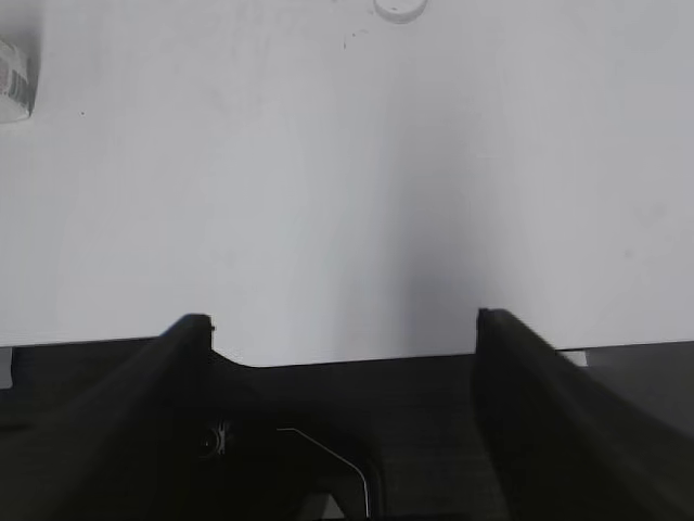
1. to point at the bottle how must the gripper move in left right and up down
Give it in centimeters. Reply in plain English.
22.7cm to the left and 1.9cm up, roughly.
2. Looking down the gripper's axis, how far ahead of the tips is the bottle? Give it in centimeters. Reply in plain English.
Still 29.6cm.
